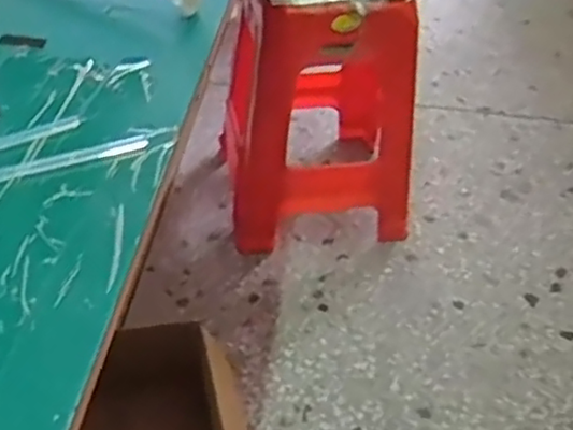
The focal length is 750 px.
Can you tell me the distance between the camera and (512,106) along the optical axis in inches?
78.62

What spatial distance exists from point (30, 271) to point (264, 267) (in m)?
1.14

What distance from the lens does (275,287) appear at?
4.854ft

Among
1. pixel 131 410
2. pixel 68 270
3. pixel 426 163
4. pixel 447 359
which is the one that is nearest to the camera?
pixel 68 270

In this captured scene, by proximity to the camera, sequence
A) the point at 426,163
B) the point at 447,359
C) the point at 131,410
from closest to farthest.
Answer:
the point at 131,410 → the point at 447,359 → the point at 426,163

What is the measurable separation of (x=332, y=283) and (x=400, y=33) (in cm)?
49.9

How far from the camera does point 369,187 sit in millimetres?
1502

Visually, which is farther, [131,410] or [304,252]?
[304,252]

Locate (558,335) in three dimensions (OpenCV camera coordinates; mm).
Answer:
(503, 224, 1417)

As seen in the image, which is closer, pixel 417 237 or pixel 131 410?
pixel 131 410

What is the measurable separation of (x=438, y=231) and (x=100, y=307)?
4.107ft

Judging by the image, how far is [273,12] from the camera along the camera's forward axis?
1.24 m

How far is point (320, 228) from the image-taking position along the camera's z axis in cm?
158.2

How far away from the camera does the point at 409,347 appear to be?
1398 millimetres

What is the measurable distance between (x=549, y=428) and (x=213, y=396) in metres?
0.56

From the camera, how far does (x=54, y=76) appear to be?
62.6cm

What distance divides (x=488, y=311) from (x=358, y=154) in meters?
0.56

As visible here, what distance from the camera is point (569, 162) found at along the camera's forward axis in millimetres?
1779

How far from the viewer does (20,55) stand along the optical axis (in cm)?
65.5

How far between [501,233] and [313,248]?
399 mm

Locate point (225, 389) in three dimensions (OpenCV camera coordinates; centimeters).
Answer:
(-10.1, 28.6, 123.6)

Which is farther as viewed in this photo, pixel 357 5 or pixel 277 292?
pixel 277 292

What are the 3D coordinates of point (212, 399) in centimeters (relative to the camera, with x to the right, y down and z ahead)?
(-12.0, 29.8, 122.1)
